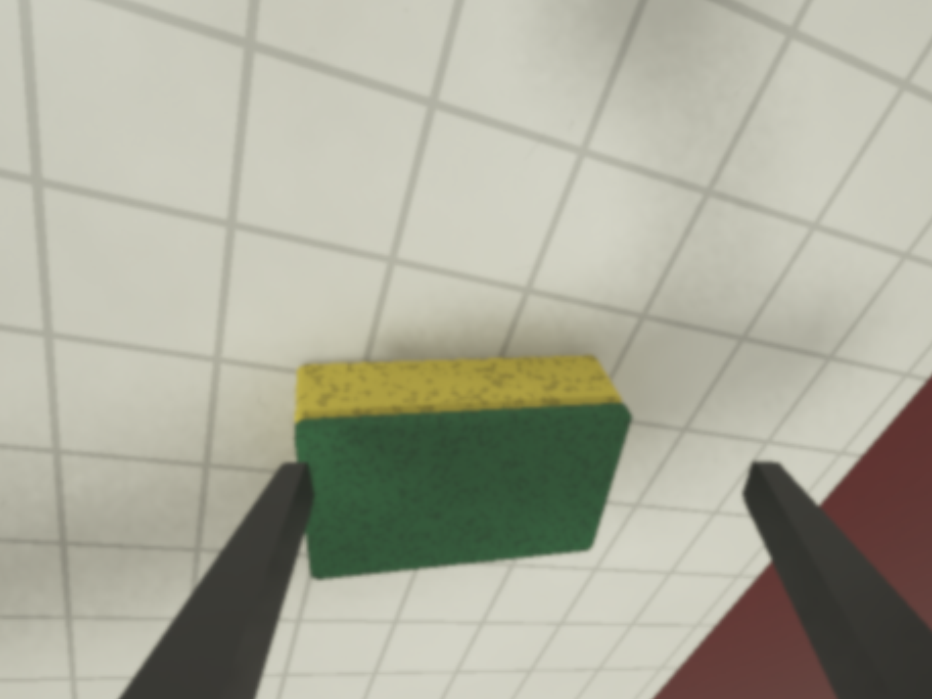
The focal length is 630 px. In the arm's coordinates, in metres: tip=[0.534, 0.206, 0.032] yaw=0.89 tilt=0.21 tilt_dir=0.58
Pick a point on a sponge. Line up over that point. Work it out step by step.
Sponge: pixel (454, 460)
Spot straight below the gripper: (470, 317)
Error right in the picture ≈ -0.010 m
Error up in the picture ≈ -0.023 m
Picture right, in the arm's axes = (cos(yaw), sin(yaw)) = (cos(0.89), sin(0.89)) = (0.629, 0.777)
Picture up, in the arm's axes = (-sin(yaw), cos(yaw)) = (-0.777, 0.629)
Move = error right × picture right + error up × picture up = -0.010 × (0.629, 0.777) + (-0.023) × (-0.777, 0.629) = (0.012, -0.022) m
New position = tip + move = (0.534, 0.206) + (0.012, -0.022) = (0.546, 0.184) m
Distance to move = √(0.012² + (-0.022)²) = 0.025 m
Lined up to begin with (within 0.02 m)? 0.025 ≥ 0.02, so no
